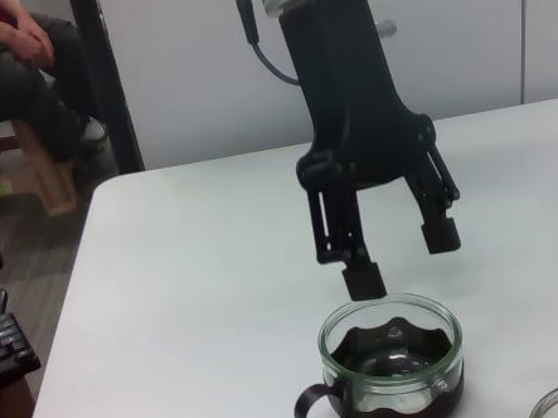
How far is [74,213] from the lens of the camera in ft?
7.37

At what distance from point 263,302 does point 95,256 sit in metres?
0.16

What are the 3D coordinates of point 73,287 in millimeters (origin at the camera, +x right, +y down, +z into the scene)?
(-149, 58, 568)

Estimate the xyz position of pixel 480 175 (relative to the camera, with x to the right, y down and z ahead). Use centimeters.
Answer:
(16.5, -2.7, 61.7)

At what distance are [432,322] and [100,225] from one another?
1.110 ft

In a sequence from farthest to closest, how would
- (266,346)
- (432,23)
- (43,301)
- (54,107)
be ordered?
(54,107) → (43,301) → (432,23) → (266,346)

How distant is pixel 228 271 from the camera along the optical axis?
55.3 cm

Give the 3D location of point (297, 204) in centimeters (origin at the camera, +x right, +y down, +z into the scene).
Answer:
(1.5, -0.4, 62.5)

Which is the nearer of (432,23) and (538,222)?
(538,222)

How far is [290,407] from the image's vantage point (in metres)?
0.42

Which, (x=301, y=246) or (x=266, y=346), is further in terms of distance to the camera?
(x=301, y=246)

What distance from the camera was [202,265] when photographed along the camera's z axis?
1.863 ft

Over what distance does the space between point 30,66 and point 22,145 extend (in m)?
0.22

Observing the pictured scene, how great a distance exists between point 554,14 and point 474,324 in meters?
0.38

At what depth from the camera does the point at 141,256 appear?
593 millimetres

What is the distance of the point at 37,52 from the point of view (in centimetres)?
215.3

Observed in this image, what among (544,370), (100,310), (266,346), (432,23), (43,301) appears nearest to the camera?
(544,370)

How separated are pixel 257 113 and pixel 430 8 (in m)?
0.19

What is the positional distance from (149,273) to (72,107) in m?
1.92

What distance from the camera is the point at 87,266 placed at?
23.32 inches

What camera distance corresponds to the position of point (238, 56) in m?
0.72

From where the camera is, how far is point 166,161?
77.7 centimetres
